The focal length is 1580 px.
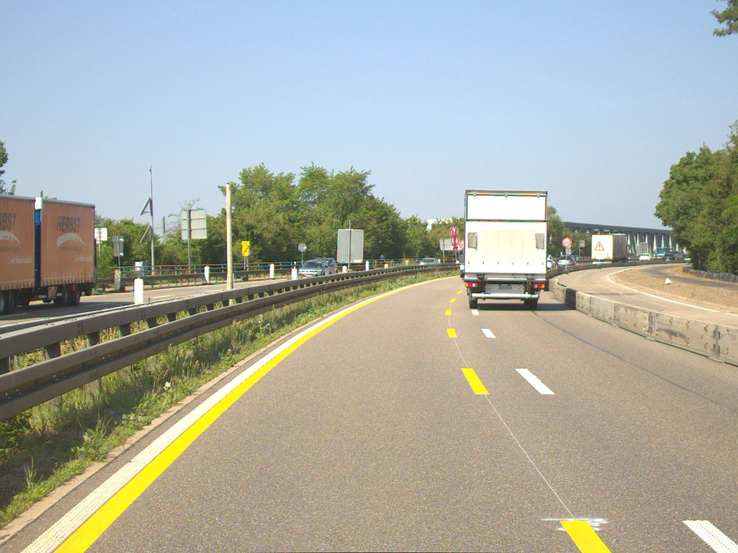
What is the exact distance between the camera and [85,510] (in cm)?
960

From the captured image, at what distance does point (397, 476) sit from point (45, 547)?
11.3ft

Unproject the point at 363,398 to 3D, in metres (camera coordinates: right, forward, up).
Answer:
(-0.06, 17.56, -1.34)

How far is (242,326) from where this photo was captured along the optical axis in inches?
1006

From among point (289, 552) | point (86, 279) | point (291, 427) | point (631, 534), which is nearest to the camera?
point (289, 552)

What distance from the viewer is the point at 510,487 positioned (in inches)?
425

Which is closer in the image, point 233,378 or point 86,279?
point 233,378

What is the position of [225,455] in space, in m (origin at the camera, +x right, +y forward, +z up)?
(-1.12, 12.42, -1.40)

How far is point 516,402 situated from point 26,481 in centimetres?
766

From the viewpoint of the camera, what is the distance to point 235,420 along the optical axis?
1493 cm

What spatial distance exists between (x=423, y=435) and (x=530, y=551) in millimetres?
5510

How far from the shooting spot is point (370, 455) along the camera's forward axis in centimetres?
1231

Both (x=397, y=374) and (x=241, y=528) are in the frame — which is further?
(x=397, y=374)

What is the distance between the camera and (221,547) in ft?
27.7

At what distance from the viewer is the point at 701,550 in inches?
335

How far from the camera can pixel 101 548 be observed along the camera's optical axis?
27.6ft

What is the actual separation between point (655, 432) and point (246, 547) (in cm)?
645

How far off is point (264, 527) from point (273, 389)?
382 inches

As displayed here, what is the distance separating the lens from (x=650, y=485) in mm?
10892

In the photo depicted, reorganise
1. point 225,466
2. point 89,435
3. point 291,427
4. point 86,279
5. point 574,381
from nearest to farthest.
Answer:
1. point 225,466
2. point 89,435
3. point 291,427
4. point 574,381
5. point 86,279

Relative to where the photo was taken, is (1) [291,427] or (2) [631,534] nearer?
(2) [631,534]

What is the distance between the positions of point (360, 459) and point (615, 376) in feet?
29.8

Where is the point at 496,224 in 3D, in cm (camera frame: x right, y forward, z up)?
(352, 4362, 143)
